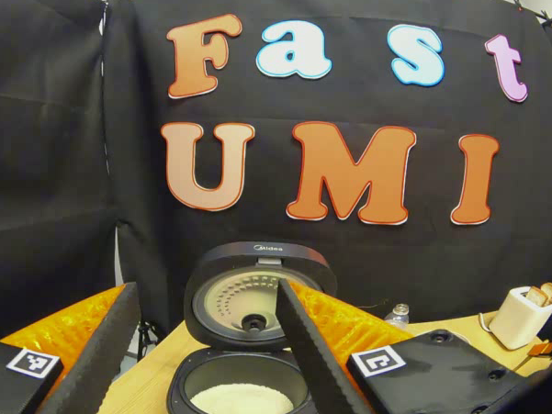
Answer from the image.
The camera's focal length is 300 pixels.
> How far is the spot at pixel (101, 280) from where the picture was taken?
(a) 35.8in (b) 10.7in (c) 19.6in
(a) 35.8in
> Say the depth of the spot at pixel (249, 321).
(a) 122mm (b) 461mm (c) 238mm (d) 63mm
(b) 461mm
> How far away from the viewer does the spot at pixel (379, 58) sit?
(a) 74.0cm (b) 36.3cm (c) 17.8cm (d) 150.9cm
(a) 74.0cm
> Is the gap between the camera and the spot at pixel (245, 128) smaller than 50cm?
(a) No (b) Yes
(a) No
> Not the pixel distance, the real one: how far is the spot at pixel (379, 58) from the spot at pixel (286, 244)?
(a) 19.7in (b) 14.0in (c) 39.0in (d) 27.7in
(d) 27.7in
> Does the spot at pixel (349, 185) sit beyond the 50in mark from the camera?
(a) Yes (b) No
(b) No
